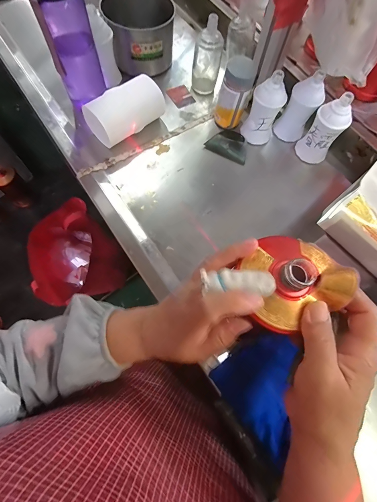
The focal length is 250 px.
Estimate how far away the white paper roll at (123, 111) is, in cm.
45.5
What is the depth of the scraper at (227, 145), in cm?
49.1
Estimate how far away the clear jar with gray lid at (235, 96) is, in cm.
45.7
